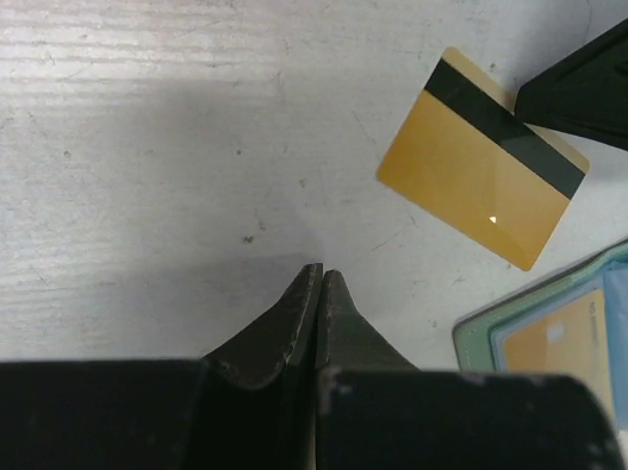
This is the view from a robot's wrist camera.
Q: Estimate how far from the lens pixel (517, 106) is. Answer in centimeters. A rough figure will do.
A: 16 cm.
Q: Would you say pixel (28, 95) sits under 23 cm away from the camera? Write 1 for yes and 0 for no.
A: 1
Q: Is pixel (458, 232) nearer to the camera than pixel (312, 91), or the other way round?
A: Pixel (312, 91).
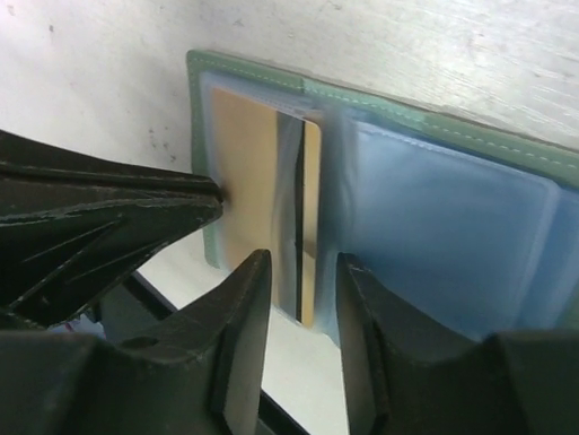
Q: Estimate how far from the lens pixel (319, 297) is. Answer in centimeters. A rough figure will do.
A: 17 cm.
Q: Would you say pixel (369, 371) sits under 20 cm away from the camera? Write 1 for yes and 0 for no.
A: 1
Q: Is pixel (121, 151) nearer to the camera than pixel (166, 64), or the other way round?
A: Pixel (166, 64).
